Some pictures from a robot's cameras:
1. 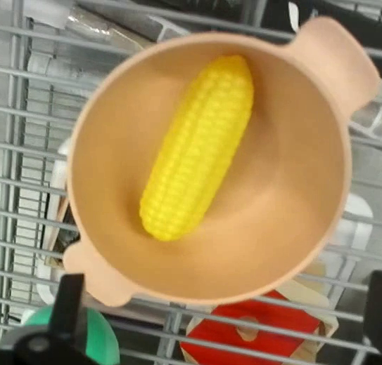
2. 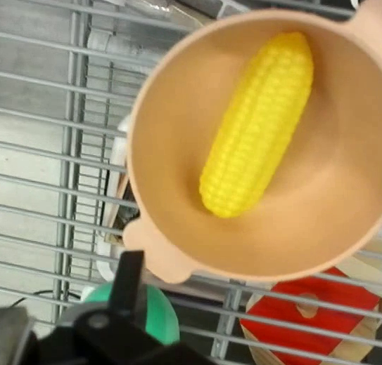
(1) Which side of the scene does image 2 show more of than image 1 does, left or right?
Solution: left
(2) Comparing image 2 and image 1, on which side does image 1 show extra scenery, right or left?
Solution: right
